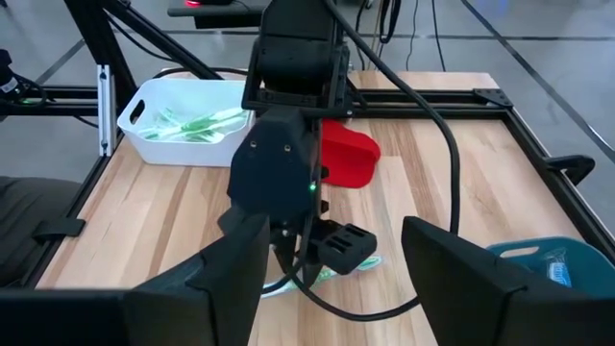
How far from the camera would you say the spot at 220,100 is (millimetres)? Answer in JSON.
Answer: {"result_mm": 543}
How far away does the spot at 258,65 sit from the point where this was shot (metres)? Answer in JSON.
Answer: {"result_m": 0.260}
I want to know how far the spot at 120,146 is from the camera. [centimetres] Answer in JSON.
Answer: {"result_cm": 54.2}
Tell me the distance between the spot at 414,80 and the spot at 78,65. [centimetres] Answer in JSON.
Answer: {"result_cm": 252.5}
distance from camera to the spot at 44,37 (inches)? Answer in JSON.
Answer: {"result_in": 98.7}
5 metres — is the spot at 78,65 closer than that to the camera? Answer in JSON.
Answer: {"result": true}
